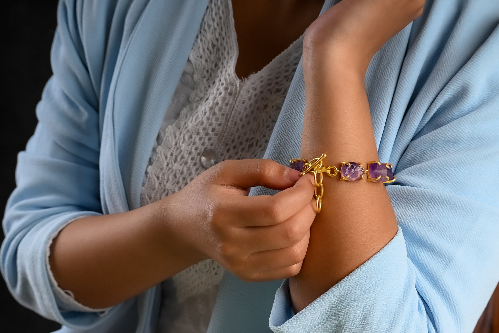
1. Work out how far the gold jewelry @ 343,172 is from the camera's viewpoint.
It's 38.0 centimetres away.
